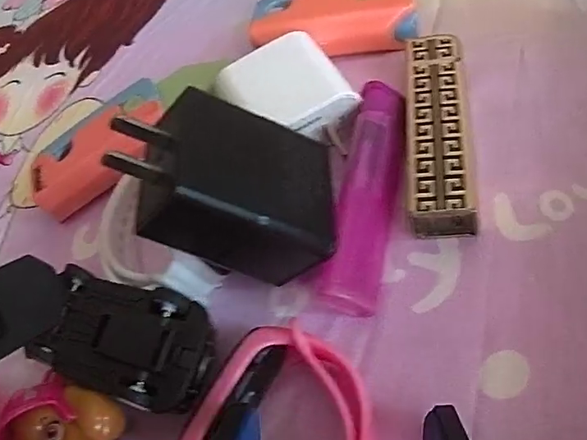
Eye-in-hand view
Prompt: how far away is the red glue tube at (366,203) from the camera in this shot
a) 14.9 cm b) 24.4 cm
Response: a

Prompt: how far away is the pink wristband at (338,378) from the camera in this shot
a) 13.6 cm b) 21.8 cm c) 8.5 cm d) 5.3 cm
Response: a

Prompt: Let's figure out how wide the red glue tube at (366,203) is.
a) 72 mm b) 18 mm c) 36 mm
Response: b

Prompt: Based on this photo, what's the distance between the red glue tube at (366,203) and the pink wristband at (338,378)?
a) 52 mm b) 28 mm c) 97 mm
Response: a

